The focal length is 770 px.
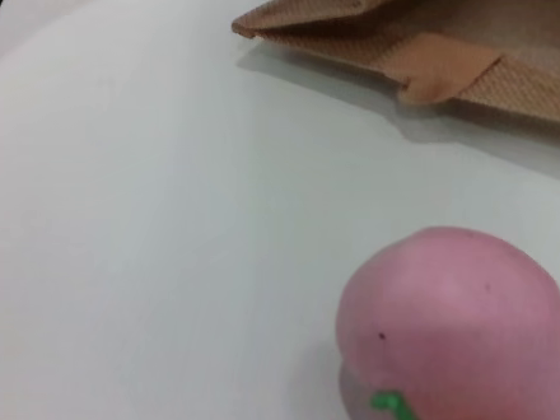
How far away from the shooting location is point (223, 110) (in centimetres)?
34.9

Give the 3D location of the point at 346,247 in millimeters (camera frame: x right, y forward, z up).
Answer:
(24, 282, -14)

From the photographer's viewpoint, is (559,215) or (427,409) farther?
(559,215)

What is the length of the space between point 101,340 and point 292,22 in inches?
6.84

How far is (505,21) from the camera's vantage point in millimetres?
356

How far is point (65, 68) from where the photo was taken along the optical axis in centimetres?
38.7

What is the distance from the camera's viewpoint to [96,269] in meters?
0.286

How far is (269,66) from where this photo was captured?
0.371m

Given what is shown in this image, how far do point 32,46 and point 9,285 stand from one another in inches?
6.68

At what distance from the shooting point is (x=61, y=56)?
0.395 meters

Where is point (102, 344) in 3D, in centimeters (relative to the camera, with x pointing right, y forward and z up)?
(-6.0, 26.1, -4.6)

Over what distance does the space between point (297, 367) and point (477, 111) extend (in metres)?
0.146

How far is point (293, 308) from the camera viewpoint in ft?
0.869

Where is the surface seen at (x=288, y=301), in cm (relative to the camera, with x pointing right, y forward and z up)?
(0.3, 26.7, -3.2)

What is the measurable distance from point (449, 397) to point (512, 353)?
19 millimetres

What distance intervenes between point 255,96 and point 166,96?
4.3cm

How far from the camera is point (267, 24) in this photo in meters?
0.361

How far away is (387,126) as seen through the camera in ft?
1.080

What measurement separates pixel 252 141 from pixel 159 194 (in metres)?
0.047

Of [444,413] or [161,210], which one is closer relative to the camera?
[444,413]
